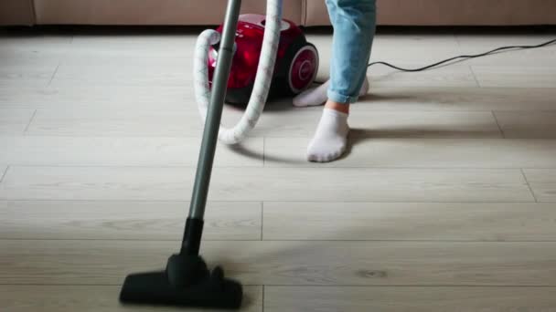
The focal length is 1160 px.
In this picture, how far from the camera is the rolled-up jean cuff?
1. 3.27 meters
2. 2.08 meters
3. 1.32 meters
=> 1.
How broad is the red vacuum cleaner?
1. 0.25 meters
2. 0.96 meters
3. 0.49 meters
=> 1.
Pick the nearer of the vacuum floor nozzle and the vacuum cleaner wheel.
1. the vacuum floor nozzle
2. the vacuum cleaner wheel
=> 1.
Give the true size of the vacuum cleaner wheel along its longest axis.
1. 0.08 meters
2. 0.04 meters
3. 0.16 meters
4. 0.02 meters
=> 3.
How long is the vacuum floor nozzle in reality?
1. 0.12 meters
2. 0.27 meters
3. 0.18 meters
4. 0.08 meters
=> 2.
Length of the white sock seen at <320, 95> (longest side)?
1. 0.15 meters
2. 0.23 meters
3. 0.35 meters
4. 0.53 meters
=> 2.
